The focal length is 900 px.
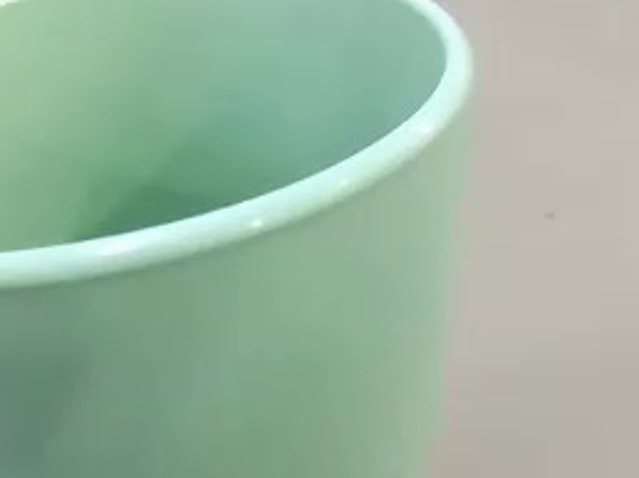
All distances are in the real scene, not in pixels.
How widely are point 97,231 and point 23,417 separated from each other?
0.073m

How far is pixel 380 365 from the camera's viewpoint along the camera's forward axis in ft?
0.311

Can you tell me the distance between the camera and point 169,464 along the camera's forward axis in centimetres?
8.6

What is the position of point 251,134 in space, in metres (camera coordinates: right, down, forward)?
(-0.011, -0.017, 0.145)

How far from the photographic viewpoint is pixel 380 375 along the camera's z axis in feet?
0.315

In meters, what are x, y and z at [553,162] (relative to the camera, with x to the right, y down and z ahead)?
(0.106, -0.036, 0.398)

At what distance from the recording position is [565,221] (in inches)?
14.08

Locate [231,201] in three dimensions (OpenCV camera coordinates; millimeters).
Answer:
(-15, -6, 150)

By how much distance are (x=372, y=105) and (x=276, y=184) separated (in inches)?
0.99

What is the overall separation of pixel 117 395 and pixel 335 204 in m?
0.026

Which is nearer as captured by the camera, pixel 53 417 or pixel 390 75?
pixel 53 417

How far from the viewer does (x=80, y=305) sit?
0.073 m

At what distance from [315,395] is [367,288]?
12 mm

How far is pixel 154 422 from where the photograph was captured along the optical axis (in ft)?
0.270

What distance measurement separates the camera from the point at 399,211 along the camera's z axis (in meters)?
0.086

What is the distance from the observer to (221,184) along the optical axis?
0.149 meters

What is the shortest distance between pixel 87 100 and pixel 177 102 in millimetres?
14

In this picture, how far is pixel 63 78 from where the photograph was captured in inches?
5.47

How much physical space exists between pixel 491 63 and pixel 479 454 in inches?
11.25

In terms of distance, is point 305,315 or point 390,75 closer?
point 305,315
